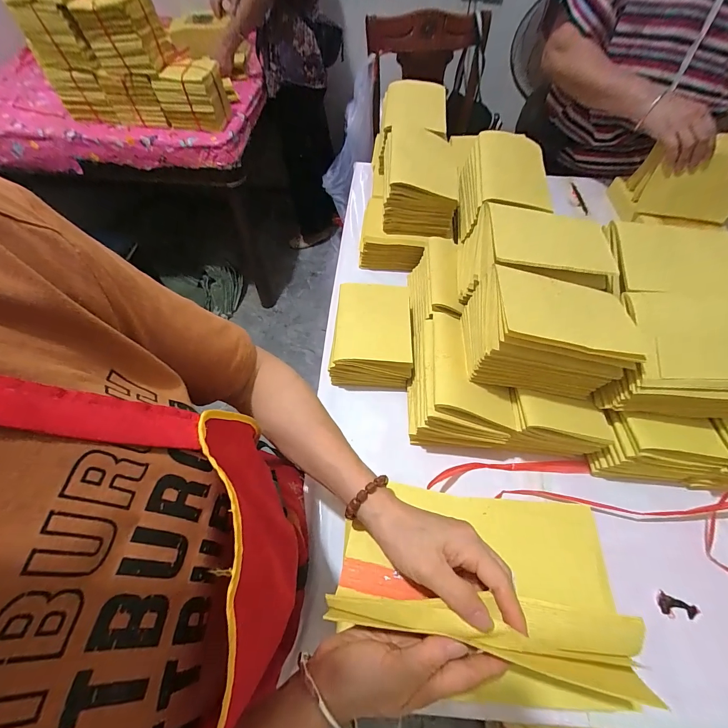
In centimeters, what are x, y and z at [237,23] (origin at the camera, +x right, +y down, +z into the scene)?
(-50.1, -134.8, 133.4)

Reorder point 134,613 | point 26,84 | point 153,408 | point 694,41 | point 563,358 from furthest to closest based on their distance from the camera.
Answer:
1. point 26,84
2. point 694,41
3. point 563,358
4. point 153,408
5. point 134,613

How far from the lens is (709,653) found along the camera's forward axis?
0.372 metres

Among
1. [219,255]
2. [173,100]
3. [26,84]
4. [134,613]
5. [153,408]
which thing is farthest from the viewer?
[219,255]

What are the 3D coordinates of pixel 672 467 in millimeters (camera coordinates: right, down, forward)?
(393, 132, 429)

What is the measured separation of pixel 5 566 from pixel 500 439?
0.444 metres

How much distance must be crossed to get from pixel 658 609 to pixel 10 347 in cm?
62.9

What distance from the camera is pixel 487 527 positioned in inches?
12.99

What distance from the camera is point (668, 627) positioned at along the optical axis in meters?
0.384

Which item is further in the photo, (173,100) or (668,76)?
(173,100)

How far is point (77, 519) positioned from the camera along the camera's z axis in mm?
146

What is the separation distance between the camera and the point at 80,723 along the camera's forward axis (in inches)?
5.25

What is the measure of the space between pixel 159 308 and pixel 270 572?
20.7cm

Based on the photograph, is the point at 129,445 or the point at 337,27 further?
the point at 337,27

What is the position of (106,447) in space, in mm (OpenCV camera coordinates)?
(-124, 40, 162)

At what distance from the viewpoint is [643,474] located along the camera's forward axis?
45.4 centimetres

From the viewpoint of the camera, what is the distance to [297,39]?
46.78 inches

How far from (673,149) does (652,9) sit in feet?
0.873

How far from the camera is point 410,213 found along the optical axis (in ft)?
1.920

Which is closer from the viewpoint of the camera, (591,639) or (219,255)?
(591,639)

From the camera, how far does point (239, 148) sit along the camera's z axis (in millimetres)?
1139

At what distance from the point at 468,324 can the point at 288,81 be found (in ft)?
4.438

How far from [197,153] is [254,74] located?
0.515 meters
